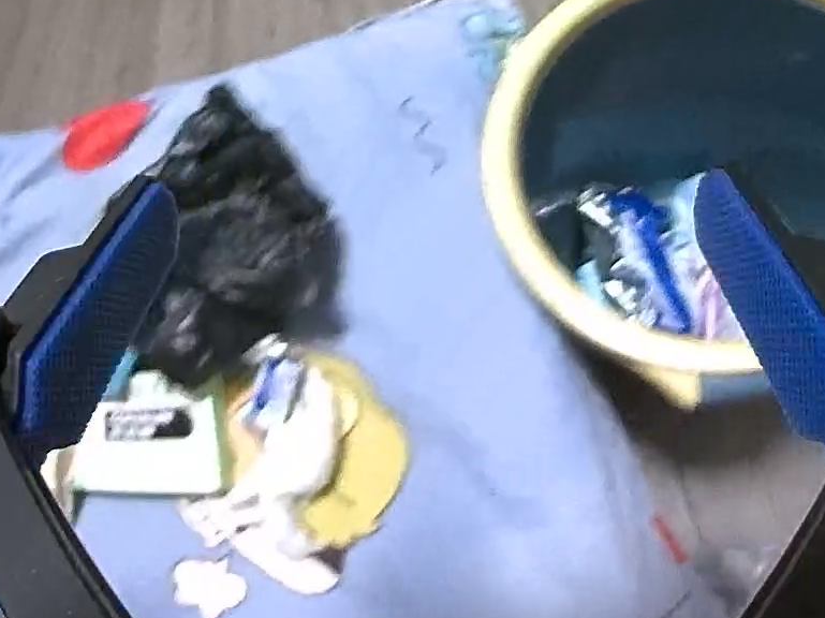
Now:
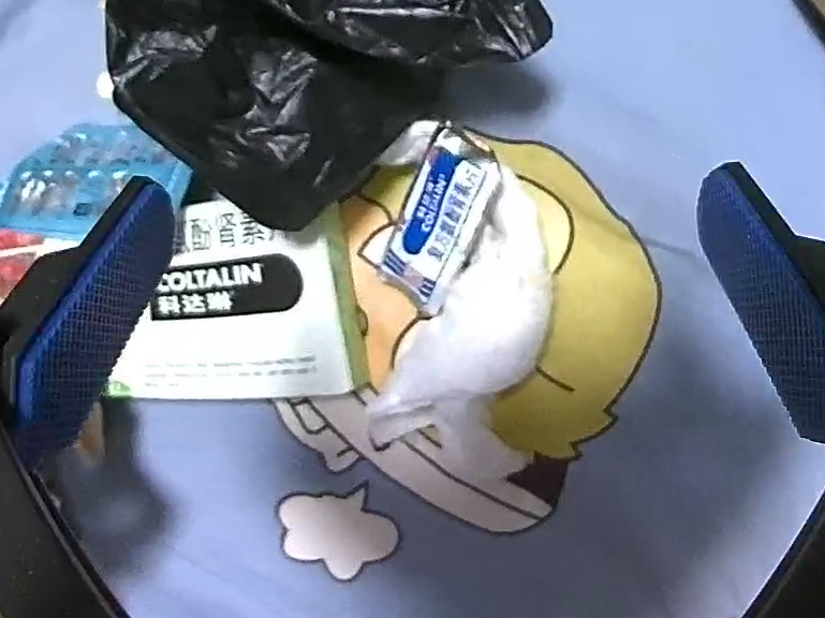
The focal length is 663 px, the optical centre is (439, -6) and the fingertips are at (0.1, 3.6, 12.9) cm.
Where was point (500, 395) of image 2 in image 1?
[308, 503]
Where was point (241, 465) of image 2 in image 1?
[152, 540]
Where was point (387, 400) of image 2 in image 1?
[238, 498]
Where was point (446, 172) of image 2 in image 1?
[275, 366]
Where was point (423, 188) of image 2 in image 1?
[264, 376]
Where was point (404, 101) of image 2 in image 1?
[257, 323]
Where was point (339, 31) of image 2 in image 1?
[212, 284]
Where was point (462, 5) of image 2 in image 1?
[284, 276]
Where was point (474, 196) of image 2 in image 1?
[289, 381]
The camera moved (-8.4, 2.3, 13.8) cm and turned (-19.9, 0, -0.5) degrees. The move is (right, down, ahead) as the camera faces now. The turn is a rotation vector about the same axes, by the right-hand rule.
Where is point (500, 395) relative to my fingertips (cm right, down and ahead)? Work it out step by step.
In image 1: (308, 503)
Lens distortion: too large to triangulate
Depth by eye ≈ 18.1 cm
Right of the camera ≈ 1.9 cm
Down from the camera ≈ 12.7 cm
Offset = (right, down, depth) - fingertips = (1.9, 12.7, 18.1) - (0.1, 3.6, 12.9) = (1.8, 9.1, 5.2) cm
Between the fingers? no
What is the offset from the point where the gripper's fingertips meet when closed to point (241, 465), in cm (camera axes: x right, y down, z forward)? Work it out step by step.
In image 1: (152, 540)
Lens distortion: too large to triangulate
Depth by eye ≈ 18.6 cm
Right of the camera ≈ -7.1 cm
Down from the camera ≈ 16.9 cm
Offset = (right, down, depth) - fingertips = (-7.1, 16.9, 18.6) - (0.1, 3.6, 12.9) = (-7.2, 13.3, 5.7) cm
Between the fingers? no
